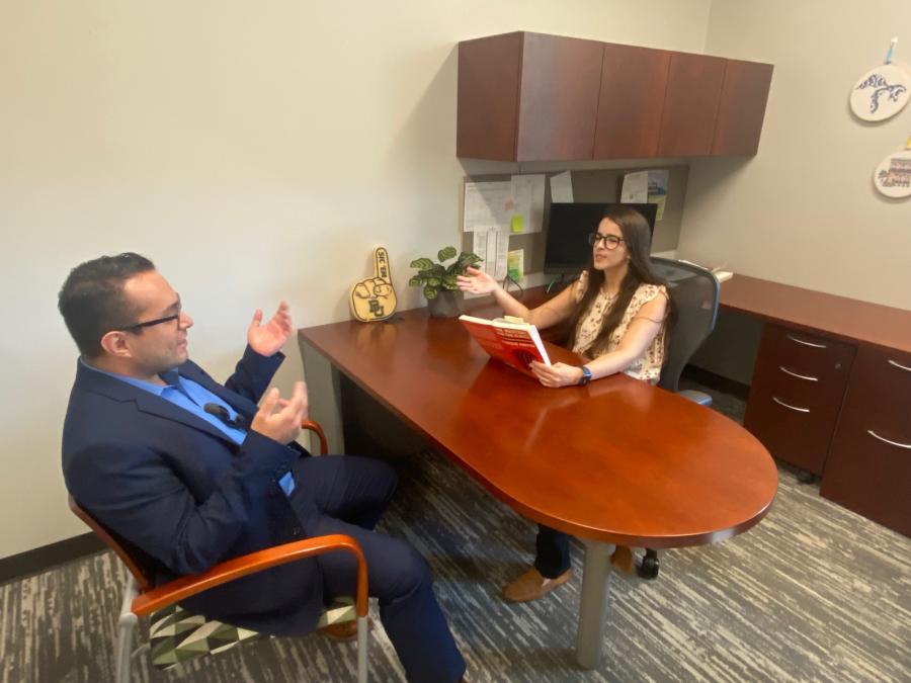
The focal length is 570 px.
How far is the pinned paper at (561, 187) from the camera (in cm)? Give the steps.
Edges: (564, 171), (564, 203)
True span ≈ 15.8 cm
Span in the image = 203 - 171 = 32 px
Depth = focal length · true span / span in the image = 570 · 15.8 / 32 = 281.4 cm
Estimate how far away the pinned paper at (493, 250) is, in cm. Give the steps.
Edges: (498, 226), (498, 280)
True span ≈ 25.9 cm
Span in the image = 280 - 226 = 54 px
Depth = focal length · true span / span in the image = 570 · 25.9 / 54 = 273.4 cm
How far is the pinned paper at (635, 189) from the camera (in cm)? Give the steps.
Edges: (634, 172), (634, 203)
True span ≈ 17.5 cm
Span in the image = 203 - 172 = 31 px
Depth = focal length · true span / span in the image = 570 · 17.5 / 31 = 321.8 cm
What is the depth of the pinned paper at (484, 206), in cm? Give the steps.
Edges: (472, 181), (472, 232)
True span ≈ 23.2 cm
Span in the image = 232 - 181 = 51 px
Depth = focal length · true span / span in the image = 570 · 23.2 / 51 = 259.3 cm
